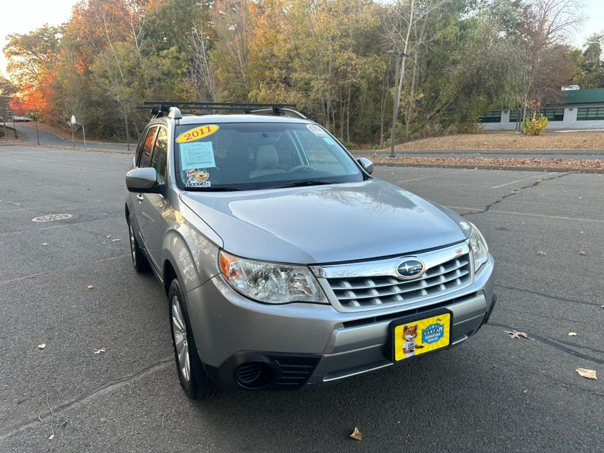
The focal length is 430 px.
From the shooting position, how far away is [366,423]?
2.43 meters

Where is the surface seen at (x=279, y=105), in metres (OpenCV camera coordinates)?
(-0.24, -1.31, 4.64)

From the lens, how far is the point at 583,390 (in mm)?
2676

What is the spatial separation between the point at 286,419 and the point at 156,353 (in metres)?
1.29

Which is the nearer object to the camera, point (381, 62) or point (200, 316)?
point (200, 316)

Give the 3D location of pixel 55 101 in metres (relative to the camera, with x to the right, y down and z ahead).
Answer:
(-35.81, -18.22, 62.38)

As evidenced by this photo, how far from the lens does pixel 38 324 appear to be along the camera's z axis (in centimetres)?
377

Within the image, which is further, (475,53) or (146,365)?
(475,53)

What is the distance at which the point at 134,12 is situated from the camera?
50.6 meters

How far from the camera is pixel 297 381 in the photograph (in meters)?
2.10

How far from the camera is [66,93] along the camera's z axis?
191 feet

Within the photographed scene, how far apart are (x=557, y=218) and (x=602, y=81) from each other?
237 feet

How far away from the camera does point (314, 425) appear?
2426mm

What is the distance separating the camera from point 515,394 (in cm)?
266

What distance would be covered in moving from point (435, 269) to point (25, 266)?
5271 millimetres

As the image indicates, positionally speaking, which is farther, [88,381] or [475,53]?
[475,53]

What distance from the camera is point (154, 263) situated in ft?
11.8

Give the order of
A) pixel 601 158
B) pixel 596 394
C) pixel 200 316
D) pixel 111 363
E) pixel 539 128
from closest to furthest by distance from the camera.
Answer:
pixel 200 316 → pixel 596 394 → pixel 111 363 → pixel 601 158 → pixel 539 128

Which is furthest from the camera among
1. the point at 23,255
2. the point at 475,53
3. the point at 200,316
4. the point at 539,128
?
the point at 475,53

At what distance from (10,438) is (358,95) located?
40.4 meters

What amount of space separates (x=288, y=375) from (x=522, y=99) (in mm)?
52611

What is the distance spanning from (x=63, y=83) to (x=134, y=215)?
65145mm

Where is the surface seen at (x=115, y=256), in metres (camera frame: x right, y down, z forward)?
(-2.52, 0.40, 5.79)
